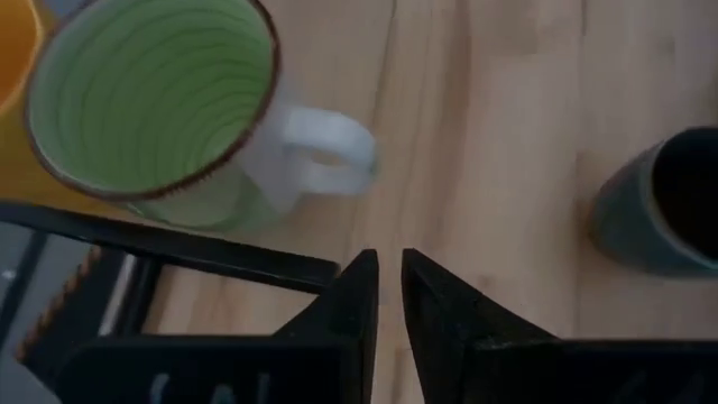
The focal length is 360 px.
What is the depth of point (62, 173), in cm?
10.9
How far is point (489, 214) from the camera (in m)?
0.35
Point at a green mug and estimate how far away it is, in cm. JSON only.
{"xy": [173, 130], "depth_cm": 16.2}
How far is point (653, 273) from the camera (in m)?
0.27
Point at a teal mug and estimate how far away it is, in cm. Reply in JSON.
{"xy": [654, 212], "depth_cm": 22.9}
